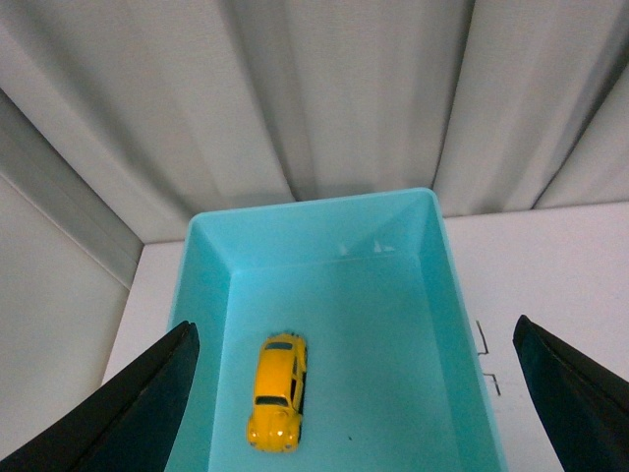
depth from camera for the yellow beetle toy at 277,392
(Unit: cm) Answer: approximately 33.4 centimetres
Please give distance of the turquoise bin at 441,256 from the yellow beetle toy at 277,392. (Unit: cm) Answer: approximately 18.5 centimetres
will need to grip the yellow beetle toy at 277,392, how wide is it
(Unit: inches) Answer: approximately 1.8 inches
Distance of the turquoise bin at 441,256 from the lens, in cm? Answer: approximately 34.4 centimetres
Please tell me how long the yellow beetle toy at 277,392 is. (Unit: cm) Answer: approximately 10.2 centimetres
